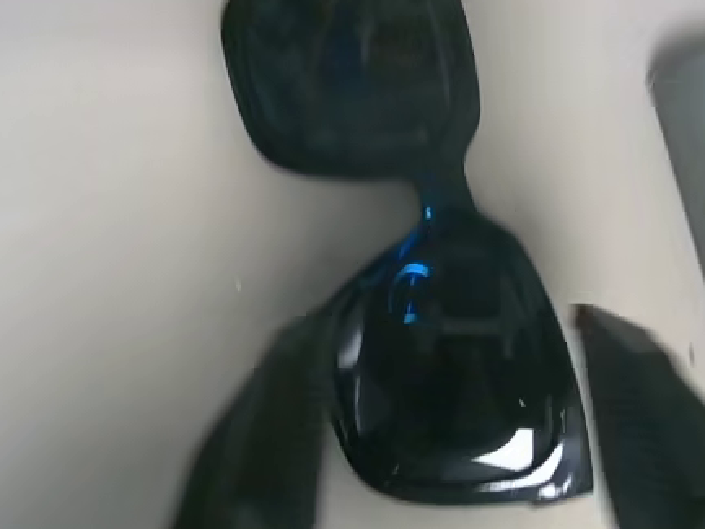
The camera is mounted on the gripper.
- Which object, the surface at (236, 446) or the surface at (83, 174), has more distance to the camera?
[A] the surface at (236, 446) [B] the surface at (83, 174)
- B
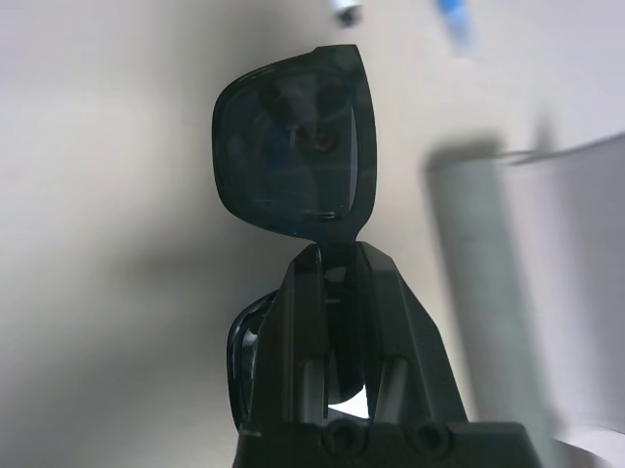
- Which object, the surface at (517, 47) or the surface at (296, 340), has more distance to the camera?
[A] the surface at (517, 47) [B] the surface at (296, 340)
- A
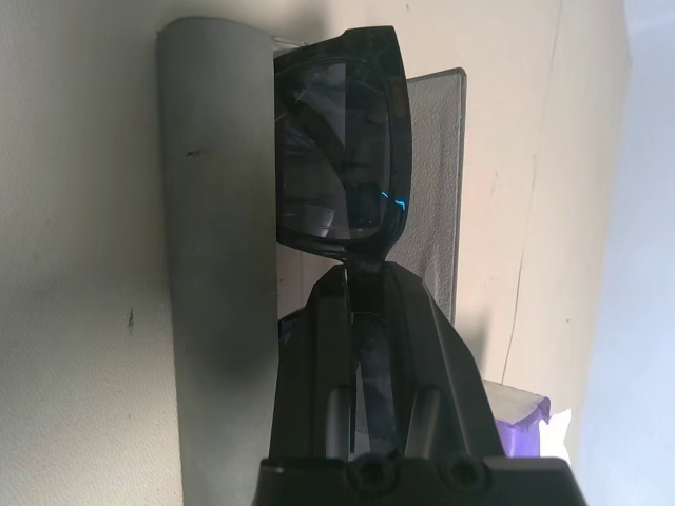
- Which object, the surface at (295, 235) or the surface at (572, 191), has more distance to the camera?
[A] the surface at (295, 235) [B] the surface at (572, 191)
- B
